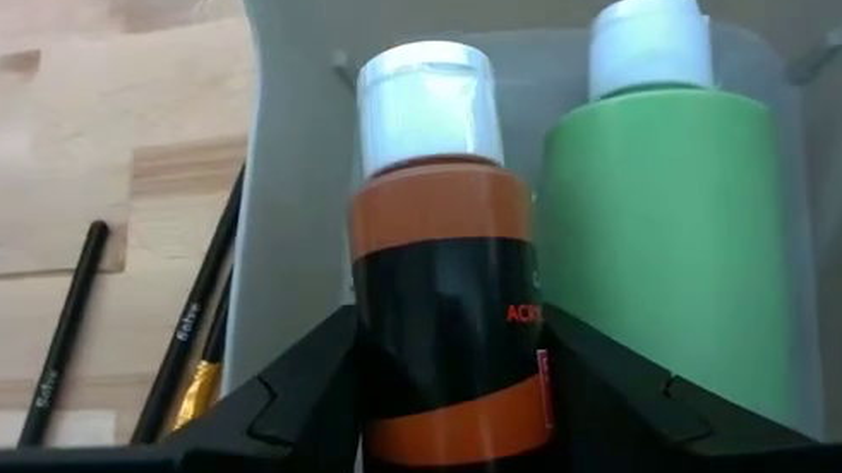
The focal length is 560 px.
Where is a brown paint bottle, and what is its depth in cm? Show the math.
Position in the image: (455, 364)
Endpoints: (359, 310), (535, 291)
Size in the image = √((535 - 359)² + (310 - 291)²) = 177 px
Physical size ≈ 2.9 cm
Depth = focal length × physical size / size in the image = 560 × 2.9 / 177 = 9.2 cm
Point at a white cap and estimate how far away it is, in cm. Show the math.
Position in the image: (429, 115)
Endpoints: (358, 113), (493, 99)
Size in the image = √((493 - 358)² + (113 - 99)²) = 136 px
Physical size ≈ 2.5 cm
Depth = focal length × physical size / size in the image = 560 × 2.5 / 136 = 10.3 cm
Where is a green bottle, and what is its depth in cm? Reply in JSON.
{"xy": [657, 228], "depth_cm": 11.5}
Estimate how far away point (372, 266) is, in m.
0.09
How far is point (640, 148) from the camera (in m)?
0.12
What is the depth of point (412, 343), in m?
0.09
